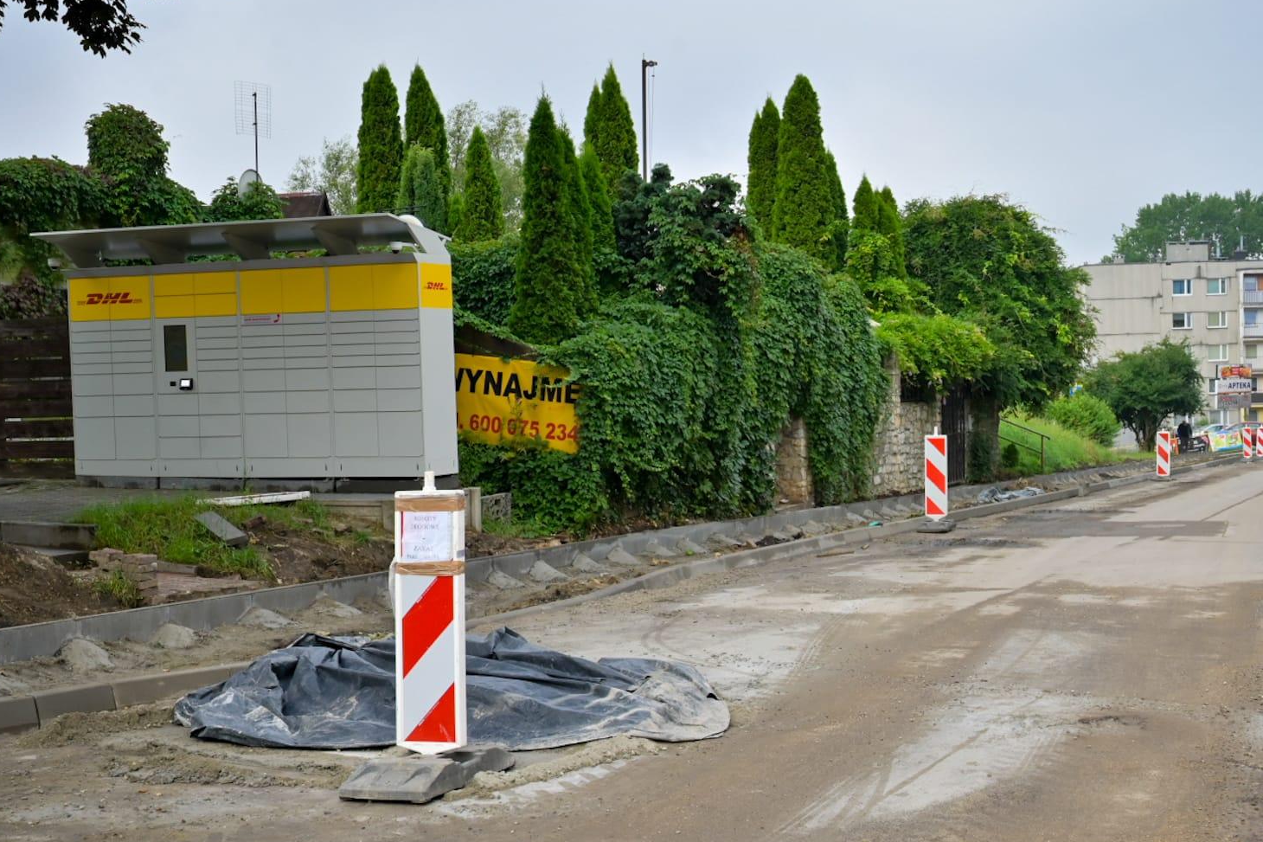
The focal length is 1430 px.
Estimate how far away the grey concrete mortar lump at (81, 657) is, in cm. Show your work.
Edges: (56, 658), (109, 653)
Physical span ≈ 35.2 cm
Apparent span = √((109 - 56)² + (658 - 653)²) = 53 px
Depth = focal length · physical span / apparent span = 1430 · 35.2 / 53 = 949.7 cm
